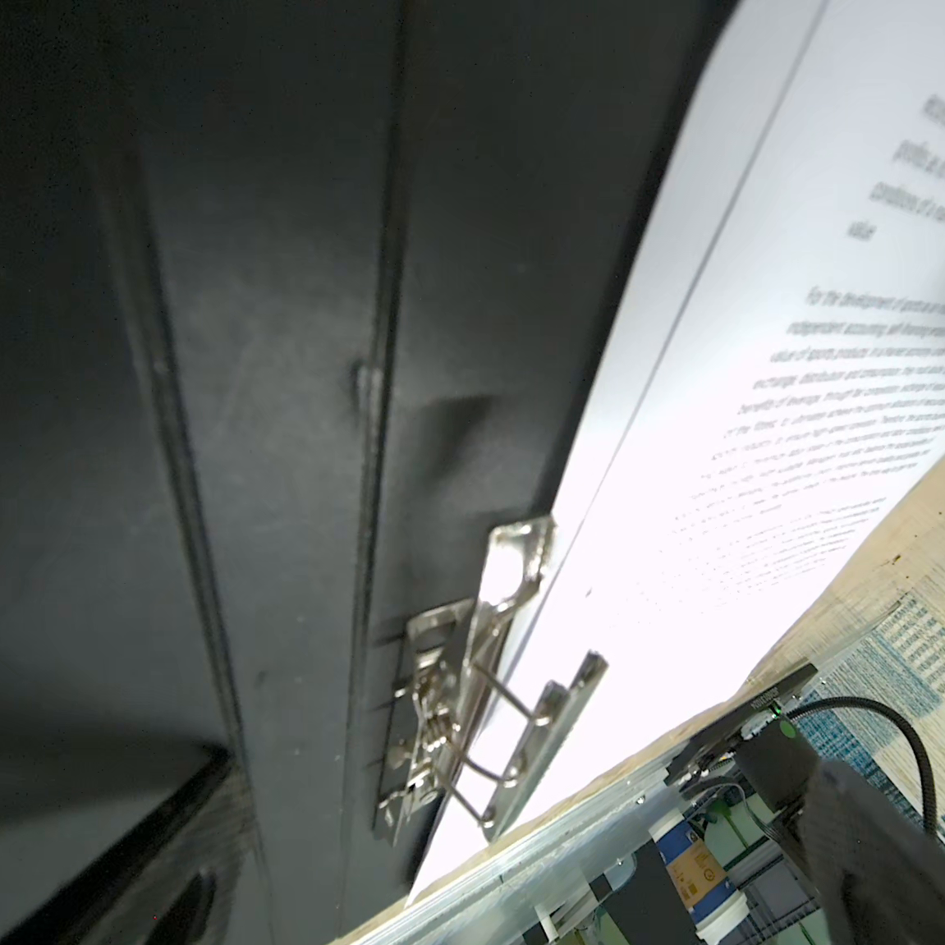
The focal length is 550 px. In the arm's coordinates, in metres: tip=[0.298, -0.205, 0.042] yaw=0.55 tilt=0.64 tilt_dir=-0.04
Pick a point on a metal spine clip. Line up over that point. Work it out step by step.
Metal spine clip: at (465, 699)
Spot straight below the gripper: (463, 651)
Error right in the image ≈ -0.003 m
Error up in the image ≈ -0.020 m
Image right, in the arm's axes = (cos(yaw), sin(yaw)) = (cos(0.55), sin(0.55)) = (0.853, 0.523)
Image up, in the arm's axes = (-sin(yaw), cos(yaw)) = (-0.523, 0.853)
Move = error right × image right + error up × image up = -0.003 × (0.853, 0.523) + (-0.020) × (-0.523, 0.853) = (0.008, -0.019) m
Goal = tip + move = (0.298, -0.205) + (0.008, -0.019) = (0.306, -0.224) m
Length of the move = √(0.008² + (-0.019)²) = 0.021 m
Already lined up (within 0.02 m)? 0.021 ≥ 0.02, so no
